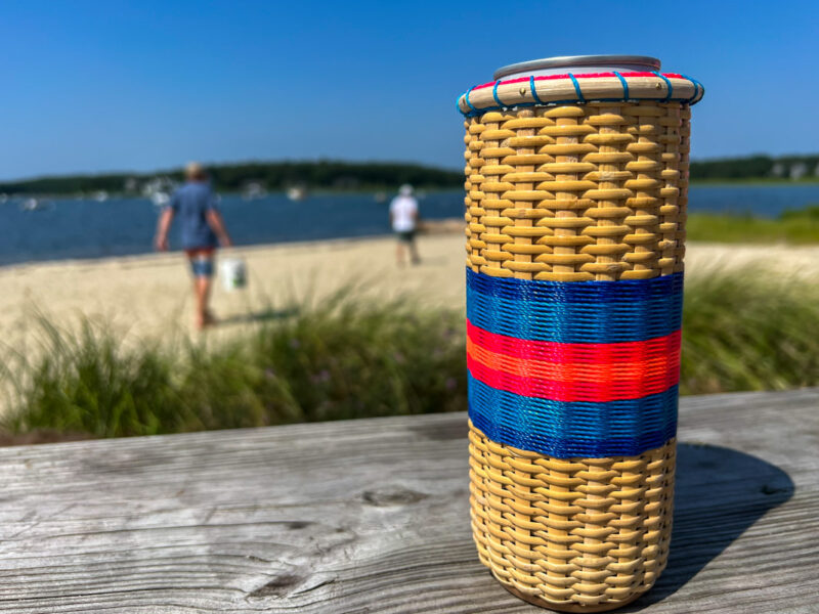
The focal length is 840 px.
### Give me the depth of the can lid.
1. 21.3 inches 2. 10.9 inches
2. 10.9 inches

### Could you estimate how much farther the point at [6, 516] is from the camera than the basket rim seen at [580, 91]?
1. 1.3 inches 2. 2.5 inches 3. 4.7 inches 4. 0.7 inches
3. 4.7 inches

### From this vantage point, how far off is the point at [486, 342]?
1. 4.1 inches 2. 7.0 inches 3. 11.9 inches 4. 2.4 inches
3. 11.9 inches

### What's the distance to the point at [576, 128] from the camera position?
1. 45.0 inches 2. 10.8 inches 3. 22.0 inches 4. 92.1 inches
2. 10.8 inches

